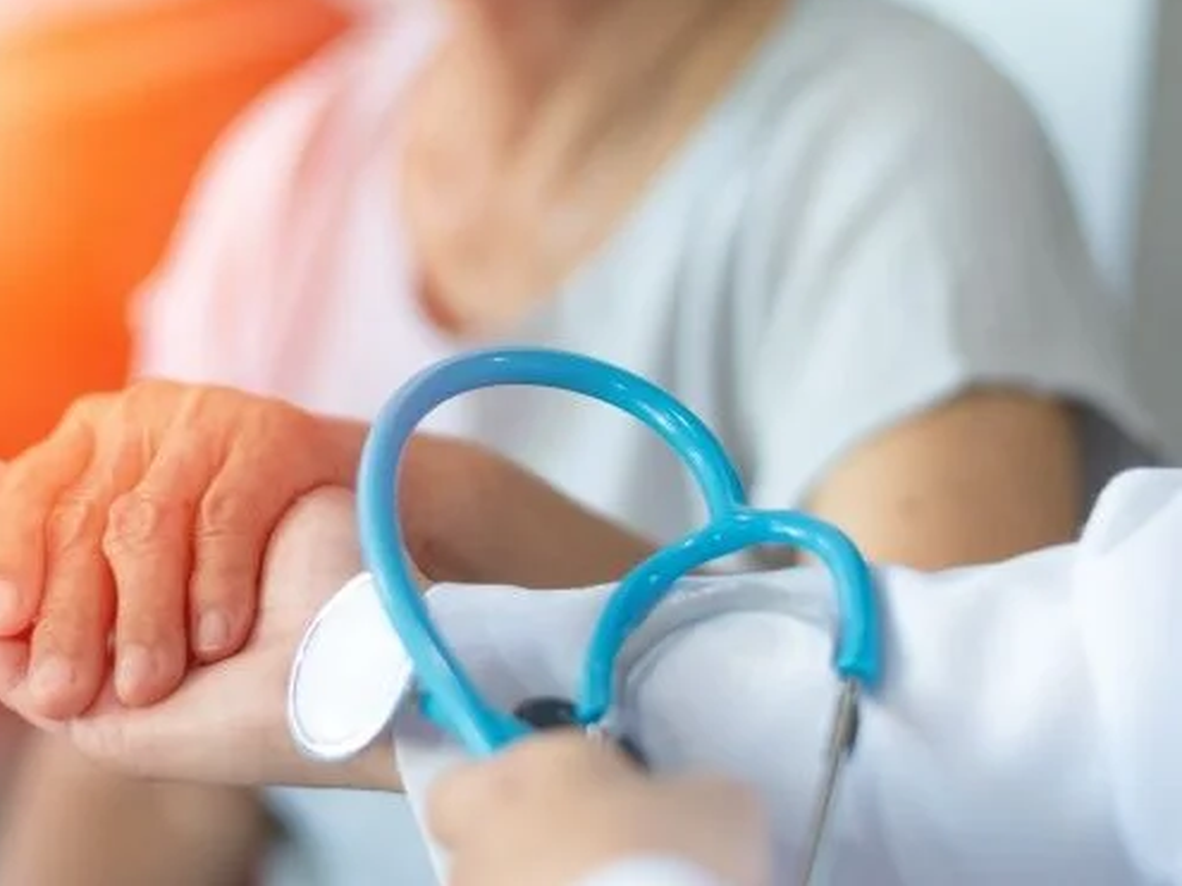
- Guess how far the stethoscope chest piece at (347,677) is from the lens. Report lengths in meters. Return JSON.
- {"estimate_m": 0.748}
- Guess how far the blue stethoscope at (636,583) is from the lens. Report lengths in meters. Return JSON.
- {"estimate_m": 0.739}
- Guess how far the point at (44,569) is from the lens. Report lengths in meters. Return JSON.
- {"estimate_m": 0.821}
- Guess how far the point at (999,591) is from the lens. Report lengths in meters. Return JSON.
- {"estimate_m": 0.751}
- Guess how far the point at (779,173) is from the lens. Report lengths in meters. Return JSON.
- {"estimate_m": 1.122}
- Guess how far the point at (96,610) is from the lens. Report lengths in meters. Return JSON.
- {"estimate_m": 0.807}
